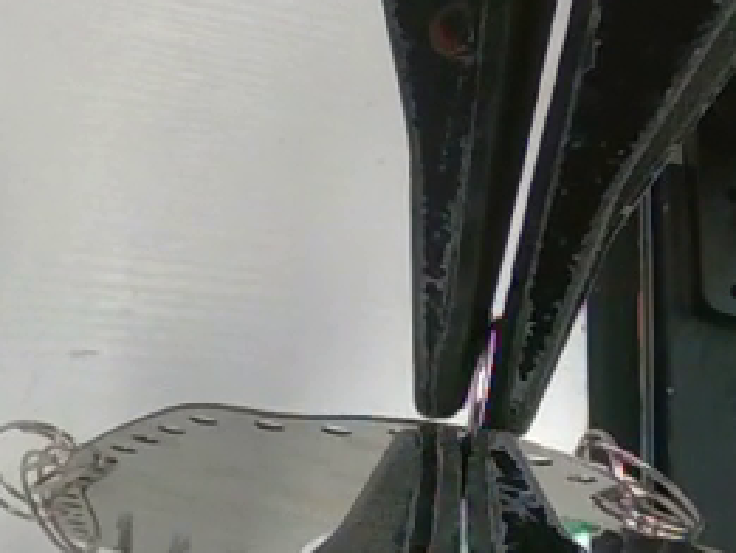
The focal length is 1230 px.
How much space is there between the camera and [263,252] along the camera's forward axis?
1.346ft

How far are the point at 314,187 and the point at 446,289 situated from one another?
0.283 m

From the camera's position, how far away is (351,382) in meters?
0.401

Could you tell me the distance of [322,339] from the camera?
0.404 m

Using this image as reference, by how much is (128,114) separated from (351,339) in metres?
0.105

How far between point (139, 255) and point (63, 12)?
90 mm

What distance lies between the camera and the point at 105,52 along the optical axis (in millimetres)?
421

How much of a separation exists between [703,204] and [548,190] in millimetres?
344

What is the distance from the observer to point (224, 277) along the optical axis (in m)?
0.404

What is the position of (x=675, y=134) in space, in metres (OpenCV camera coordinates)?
(0.033, -0.015, 0.130)

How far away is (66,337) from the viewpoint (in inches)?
15.12

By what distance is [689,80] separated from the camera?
0.400 feet

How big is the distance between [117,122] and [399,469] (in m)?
0.309

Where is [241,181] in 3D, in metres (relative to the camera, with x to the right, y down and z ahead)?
(-0.041, -0.031, 0.417)

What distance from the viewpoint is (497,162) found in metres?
0.131

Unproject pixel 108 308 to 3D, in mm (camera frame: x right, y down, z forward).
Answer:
(-80, 10, 391)

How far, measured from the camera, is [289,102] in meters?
0.432
